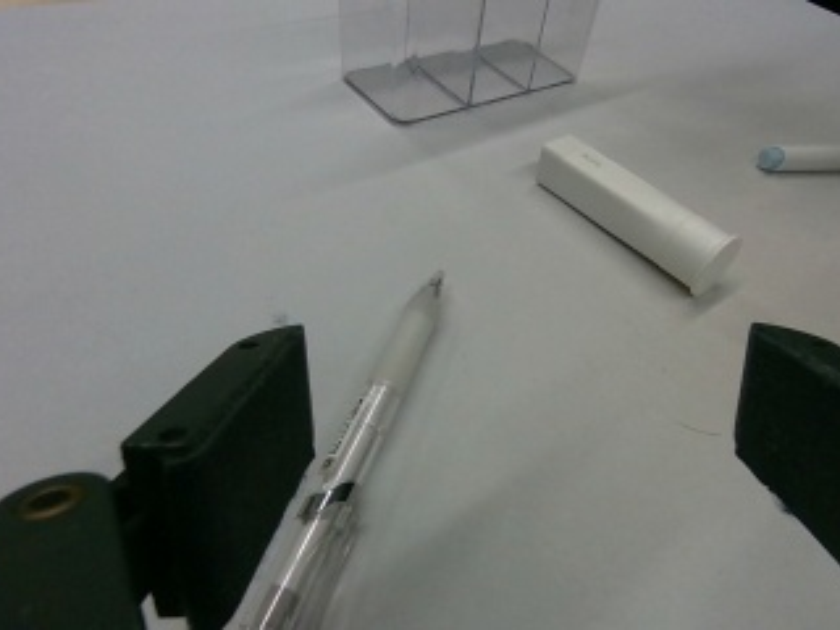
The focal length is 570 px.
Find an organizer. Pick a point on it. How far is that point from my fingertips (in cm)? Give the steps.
Where the fingertips would meet: pixel (528, 353), depth: about 11.4 cm
Organizer: pixel (439, 56), depth: about 26.0 cm
Ahead = object depth - fingertip depth = 26.0 - 11.4 = 14.6 cm
Right of the fingertips: about -2.8 cm
Down from the fingertips: about -12.6 cm
Distance = sqrt(ahead^2 + right^2 + down^2) = sqrt(14.6^2 + (-2.8)^2 + (-12.6)^2) = 19.5 cm
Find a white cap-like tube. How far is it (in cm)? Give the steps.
Position in the image: (662, 229)
Edges: (542, 159), (723, 270)
Apparent size = sqrt((723 - 542)^2 + (270 - 159)^2) = 212 px
True size: about 8.9 cm
Depth = focal length * true size / apparent size = 570 * 8.9 / 212 = 23.9 cm
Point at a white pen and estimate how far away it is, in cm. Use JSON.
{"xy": [290, 591], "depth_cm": 13.2}
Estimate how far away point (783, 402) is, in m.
0.086
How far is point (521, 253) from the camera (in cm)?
22.7
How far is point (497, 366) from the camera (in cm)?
18.7
